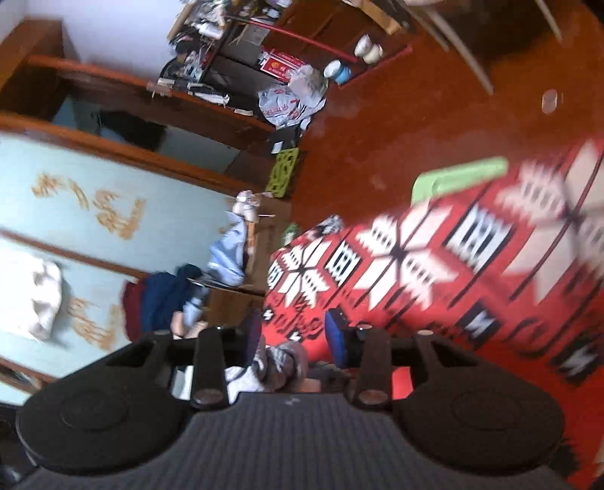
Q1. Has the spot at (525, 155) got more than 30 cm of space between it and the camera? Format: JSON
A1. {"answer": true}

Q2. Compute the norm of the vector from the spot at (94, 263) to the spot at (220, 308). Answer in cm. A rough figure will do. Format: JSON
A2. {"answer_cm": 89}

Q3. distance camera the spot at (491, 356)
Answer in cm. A rough figure will do. Format: JSON
A3. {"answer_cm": 11}

